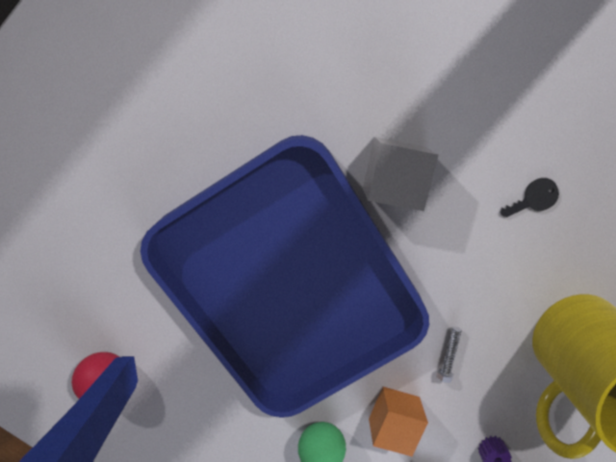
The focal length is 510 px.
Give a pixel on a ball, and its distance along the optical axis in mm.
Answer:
(321, 444), 400 mm

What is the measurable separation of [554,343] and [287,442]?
0.236 metres

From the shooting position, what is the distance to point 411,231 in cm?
38.4

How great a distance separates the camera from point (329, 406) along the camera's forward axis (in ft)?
1.407

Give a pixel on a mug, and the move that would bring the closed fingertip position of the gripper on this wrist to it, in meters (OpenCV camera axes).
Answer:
[590, 369], offset (0.174, 0.066, 0.226)

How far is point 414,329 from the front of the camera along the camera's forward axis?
394 mm

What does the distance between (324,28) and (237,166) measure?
0.113 m

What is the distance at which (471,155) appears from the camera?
1.202 ft

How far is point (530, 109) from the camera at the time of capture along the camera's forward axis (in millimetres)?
356

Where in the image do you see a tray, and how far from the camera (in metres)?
(287, 278), 0.393 metres

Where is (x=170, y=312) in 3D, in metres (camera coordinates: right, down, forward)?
(-0.107, 0.064, 0.405)

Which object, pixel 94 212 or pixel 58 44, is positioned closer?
pixel 58 44

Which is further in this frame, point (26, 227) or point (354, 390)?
point (354, 390)

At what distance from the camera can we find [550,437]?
0.367 m

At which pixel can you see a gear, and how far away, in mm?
(494, 450), 421 mm

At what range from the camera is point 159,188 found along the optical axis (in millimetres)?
377

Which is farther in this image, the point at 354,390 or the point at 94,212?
the point at 354,390

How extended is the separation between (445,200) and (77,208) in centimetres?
27.1

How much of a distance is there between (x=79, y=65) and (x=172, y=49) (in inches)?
2.51

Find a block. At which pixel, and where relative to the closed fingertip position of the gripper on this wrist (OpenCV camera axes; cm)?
(397, 422), offset (5.5, 12.3, 29.1)

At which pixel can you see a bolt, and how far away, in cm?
(449, 356), 40.3 cm

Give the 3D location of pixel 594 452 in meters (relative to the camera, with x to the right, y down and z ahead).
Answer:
(0.259, 0.200, 0.441)

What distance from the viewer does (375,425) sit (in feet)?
1.339
